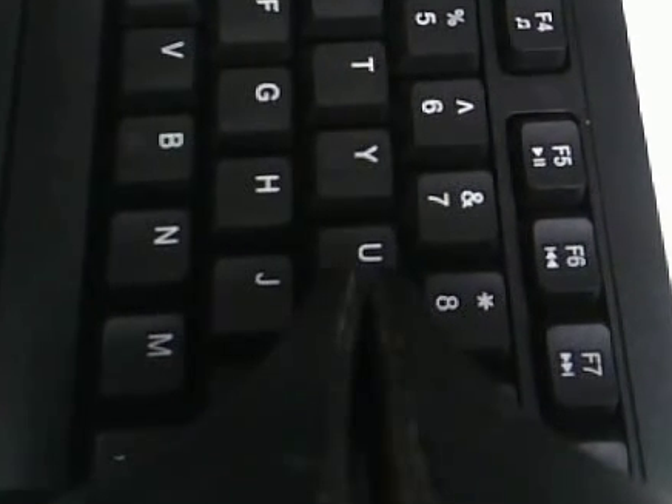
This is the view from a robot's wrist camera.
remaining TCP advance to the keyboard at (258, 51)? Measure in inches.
2.0 inches
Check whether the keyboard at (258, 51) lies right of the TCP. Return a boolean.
false
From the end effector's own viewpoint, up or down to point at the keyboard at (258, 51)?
up
